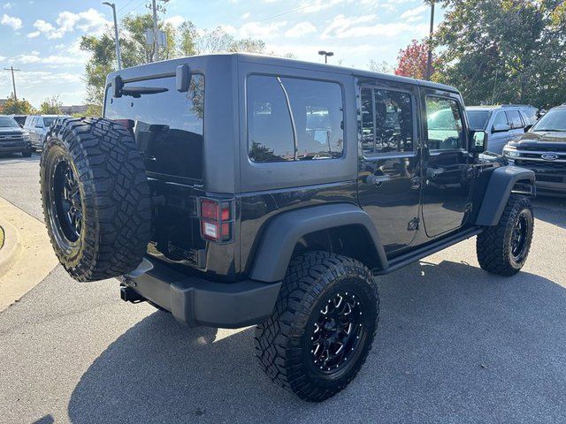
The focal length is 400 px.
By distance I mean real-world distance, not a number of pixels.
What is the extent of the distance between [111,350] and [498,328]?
3091mm

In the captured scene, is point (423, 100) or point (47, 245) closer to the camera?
point (423, 100)

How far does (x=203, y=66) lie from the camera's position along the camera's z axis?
2.10 m

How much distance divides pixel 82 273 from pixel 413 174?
7.99 feet

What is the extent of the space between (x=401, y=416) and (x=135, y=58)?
39154 mm

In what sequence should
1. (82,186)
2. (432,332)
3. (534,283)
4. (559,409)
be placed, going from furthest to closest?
(534,283) → (432,332) → (559,409) → (82,186)

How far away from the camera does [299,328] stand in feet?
7.34

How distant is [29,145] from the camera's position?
15820 millimetres

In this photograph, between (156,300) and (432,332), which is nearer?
(156,300)

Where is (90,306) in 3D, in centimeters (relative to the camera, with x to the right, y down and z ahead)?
(-175, 86, 363)

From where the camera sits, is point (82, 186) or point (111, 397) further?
point (111, 397)

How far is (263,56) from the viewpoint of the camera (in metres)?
2.17

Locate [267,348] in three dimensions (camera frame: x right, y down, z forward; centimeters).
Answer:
(-9, 79, 231)

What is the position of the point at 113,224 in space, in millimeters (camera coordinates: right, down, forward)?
(-861, 65, 2035)

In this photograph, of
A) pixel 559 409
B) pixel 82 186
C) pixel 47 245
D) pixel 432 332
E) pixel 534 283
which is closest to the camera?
pixel 82 186

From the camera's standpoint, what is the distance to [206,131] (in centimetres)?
207

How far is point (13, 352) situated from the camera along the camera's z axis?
292 centimetres

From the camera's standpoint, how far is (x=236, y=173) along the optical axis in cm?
203

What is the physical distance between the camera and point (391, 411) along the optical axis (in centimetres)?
238

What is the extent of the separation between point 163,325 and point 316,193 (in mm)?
1812

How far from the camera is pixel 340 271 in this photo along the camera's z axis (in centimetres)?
237

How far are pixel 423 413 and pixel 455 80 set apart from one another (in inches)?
771

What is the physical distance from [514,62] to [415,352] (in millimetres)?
18390
